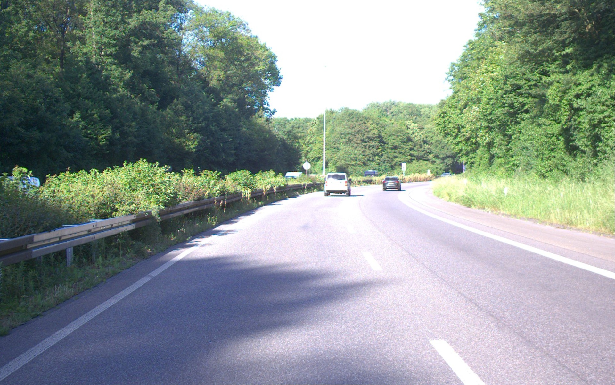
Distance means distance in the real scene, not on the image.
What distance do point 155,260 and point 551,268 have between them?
22.3ft

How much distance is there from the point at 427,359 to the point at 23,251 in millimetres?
5777

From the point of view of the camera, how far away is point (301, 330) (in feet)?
35.8

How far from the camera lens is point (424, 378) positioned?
8.45 m

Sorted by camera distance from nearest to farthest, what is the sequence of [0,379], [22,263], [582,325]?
[0,379] → [582,325] → [22,263]

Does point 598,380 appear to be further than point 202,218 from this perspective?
No

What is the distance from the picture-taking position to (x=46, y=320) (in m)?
11.4

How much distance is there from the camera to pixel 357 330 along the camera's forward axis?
1088cm

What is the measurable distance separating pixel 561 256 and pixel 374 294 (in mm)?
7983

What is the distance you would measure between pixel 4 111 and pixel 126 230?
47162 millimetres

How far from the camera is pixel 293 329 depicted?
434 inches

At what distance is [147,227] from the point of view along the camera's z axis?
22.2 metres

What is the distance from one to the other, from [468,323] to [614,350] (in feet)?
6.22

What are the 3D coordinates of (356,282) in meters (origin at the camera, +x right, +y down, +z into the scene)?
(0.73, 1.34, 15.78)

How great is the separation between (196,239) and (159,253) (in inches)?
160

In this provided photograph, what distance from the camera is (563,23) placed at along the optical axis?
4987 centimetres

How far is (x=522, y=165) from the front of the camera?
6877 cm

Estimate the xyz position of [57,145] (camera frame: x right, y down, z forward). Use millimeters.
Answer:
(-17255, -2995, 76235)

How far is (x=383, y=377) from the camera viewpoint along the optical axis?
837 cm

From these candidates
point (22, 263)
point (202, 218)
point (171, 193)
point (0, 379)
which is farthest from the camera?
point (202, 218)

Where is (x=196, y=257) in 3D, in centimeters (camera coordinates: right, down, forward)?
(-199, 125, 2010)

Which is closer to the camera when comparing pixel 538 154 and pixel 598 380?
pixel 598 380

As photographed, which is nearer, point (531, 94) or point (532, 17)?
point (532, 17)
